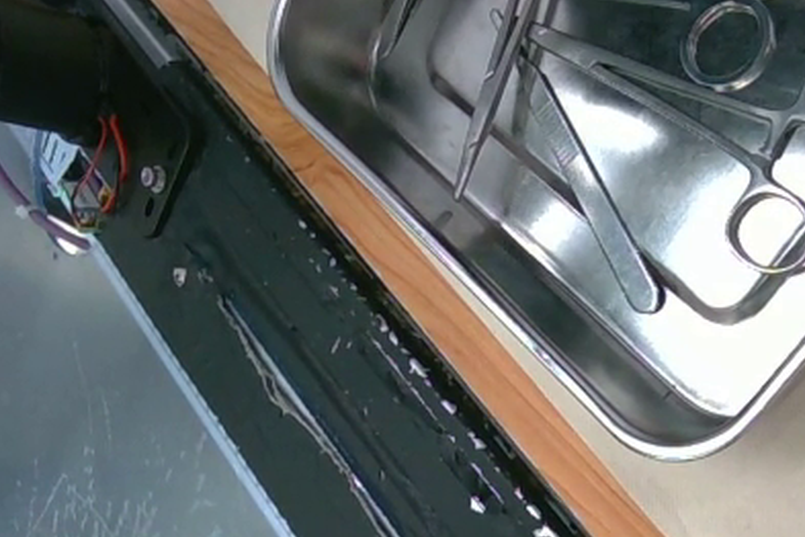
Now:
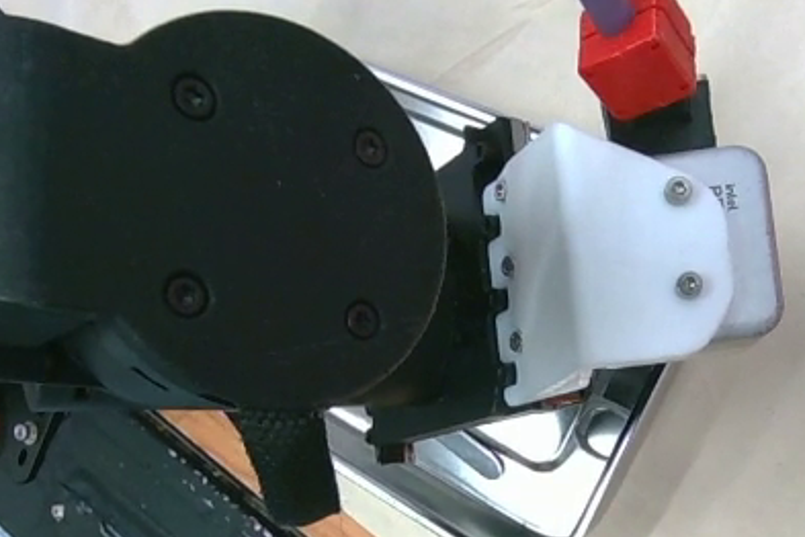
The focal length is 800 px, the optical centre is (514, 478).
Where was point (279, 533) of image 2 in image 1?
[407, 340]
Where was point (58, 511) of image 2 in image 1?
[179, 275]
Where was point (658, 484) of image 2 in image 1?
out of view
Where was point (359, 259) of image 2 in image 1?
out of view
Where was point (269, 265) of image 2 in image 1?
out of view
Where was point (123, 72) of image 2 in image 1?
moved
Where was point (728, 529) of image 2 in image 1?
out of view
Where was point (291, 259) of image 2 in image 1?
out of view
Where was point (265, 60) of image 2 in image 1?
moved
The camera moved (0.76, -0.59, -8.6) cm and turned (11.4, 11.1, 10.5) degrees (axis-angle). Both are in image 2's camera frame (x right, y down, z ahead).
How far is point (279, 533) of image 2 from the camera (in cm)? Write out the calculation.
Match in image 1: (407, 340)
Lens distortion: small
Corrected for the turn = (407, 340) rotated by (-11.4, -11.1, -10.5) degrees = (236, 535)
Parallax in x = 236 - 279 = -43 px
Pixels from centre = 236 - 514 = -278 px
Depth = (focal length × move right - pixels from centre × move ahead) / parallax = (800 × 0.76 - (-278) × (-8.6)) / (-43) = (608 - 2390.8) / (-43) = -1782.8 / (-43) = 41.5 cm
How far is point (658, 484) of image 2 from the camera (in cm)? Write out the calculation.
Match in image 1: out of view, so can't triangulate
Estimated depth ≈ 33.0 cm
